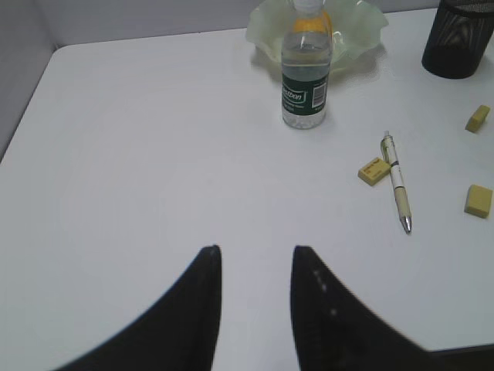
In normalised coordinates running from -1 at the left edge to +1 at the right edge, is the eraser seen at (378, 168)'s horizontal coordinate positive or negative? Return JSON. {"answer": "positive"}
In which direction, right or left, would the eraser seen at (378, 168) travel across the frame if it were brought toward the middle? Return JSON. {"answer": "left"}
